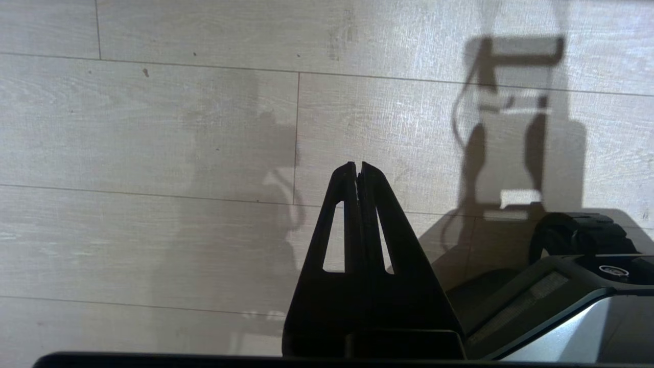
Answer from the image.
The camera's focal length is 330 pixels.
**The spot at (164, 270) is how far from the camera? Measure in inches. Digits only.**
21.4

**What distance is the spot at (305, 208) from the camera at? Measure in inches. Digits only.**
20.3

**From this vantage point, how far off is the spot at (80, 26)? Measure in inches. Digits only.**
18.2

**How far off is the spot at (541, 171) from whoever took this picture? Measure in inches. Digits only.**
19.6

**From the camera, how far is the spot at (446, 262)? Measure in inches. Digits only.**
21.0

**how far apart the spot at (305, 208) and the spot at (80, 26)
Measure in inches. Digits only.**
16.1

